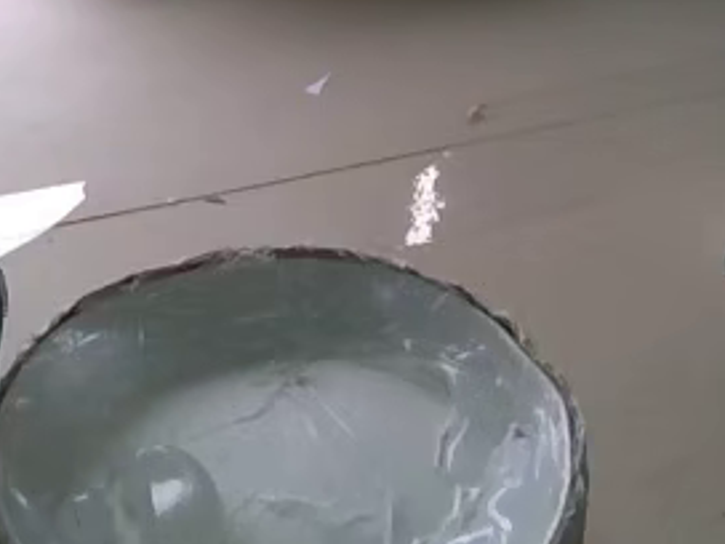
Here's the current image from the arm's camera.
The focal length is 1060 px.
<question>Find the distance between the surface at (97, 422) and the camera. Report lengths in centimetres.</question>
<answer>9.1 centimetres</answer>
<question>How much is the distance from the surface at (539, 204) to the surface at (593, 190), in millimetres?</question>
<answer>15 millimetres</answer>
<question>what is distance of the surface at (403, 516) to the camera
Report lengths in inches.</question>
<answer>3.4 inches</answer>
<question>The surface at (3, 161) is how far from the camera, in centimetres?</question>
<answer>31.1 centimetres</answer>
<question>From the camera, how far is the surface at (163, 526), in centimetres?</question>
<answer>8.4 centimetres</answer>
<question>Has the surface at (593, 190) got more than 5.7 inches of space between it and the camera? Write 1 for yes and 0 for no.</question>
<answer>1</answer>
